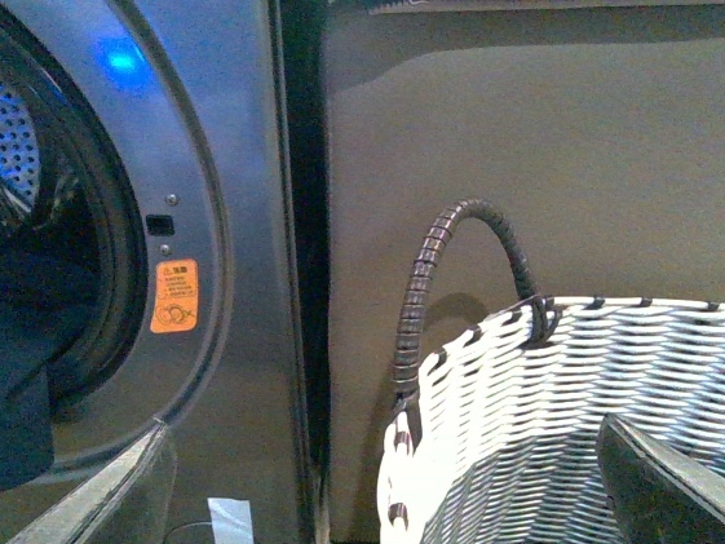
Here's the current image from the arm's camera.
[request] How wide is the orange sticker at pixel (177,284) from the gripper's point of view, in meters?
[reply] About 0.03m.
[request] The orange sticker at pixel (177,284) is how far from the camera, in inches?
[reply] About 15in.
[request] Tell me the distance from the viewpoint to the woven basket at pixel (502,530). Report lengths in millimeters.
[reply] About 418mm.
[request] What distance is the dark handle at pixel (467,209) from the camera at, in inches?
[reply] About 10in.
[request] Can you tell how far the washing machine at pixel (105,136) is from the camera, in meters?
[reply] About 0.33m.
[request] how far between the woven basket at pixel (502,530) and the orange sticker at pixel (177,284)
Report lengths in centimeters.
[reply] About 32cm.
